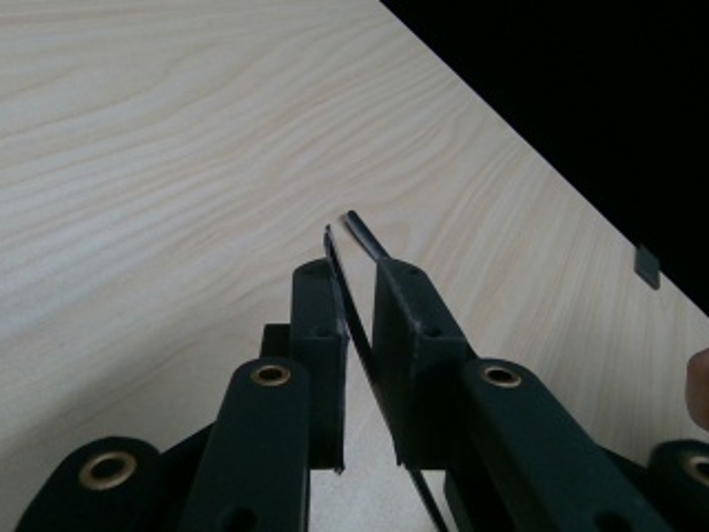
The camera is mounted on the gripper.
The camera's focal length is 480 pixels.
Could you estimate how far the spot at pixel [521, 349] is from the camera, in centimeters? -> 24.1 cm.
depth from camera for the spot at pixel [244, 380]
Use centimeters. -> 6.7 cm.
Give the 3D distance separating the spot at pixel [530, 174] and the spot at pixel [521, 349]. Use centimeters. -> 17.5 cm.
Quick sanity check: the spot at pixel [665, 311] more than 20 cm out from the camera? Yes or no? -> Yes.
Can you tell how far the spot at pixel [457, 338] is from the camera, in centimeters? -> 7.7 cm.
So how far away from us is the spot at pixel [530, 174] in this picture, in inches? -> 14.5 in.
